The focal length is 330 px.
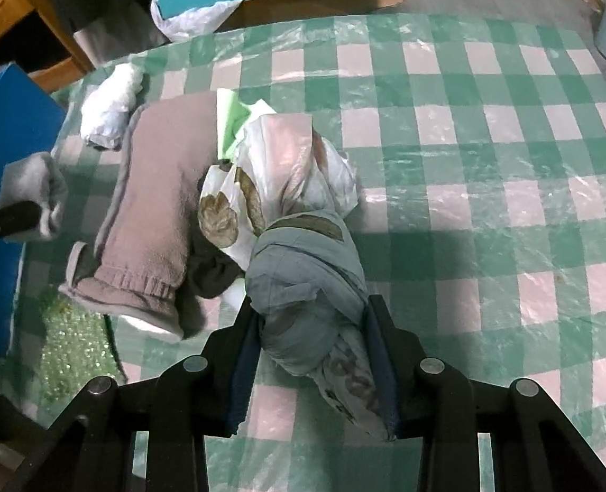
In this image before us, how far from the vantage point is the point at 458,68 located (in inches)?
9.07

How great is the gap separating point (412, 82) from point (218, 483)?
13.02 inches

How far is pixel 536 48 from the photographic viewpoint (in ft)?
0.689

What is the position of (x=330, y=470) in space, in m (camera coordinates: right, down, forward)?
(0.015, 0.133, 0.159)

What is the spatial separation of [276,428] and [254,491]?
0.151 ft

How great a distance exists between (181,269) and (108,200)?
0.130 metres

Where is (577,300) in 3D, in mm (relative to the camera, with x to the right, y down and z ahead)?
(192, 43, 167)

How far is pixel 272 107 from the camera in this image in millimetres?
258

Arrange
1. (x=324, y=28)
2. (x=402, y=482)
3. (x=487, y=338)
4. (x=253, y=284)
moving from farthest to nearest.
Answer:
1. (x=324, y=28)
2. (x=487, y=338)
3. (x=402, y=482)
4. (x=253, y=284)

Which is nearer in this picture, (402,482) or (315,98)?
(402,482)

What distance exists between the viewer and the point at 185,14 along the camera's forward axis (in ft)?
1.313

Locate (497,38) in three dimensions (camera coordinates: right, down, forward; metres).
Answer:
(0.183, -0.193, 0.220)

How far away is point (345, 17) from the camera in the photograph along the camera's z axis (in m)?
0.249

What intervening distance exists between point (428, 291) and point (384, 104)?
15.0 cm

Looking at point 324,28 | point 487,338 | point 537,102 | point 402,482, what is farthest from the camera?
point 324,28

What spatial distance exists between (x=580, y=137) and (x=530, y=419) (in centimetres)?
26.1

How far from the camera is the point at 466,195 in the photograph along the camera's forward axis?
0.211m

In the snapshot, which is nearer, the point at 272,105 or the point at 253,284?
the point at 253,284

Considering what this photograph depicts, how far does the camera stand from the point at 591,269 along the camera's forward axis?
0.551ft

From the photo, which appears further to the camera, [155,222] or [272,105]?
[272,105]

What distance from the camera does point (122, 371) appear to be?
0.682 feet

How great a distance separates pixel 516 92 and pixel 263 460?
0.339 m

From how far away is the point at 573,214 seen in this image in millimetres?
182
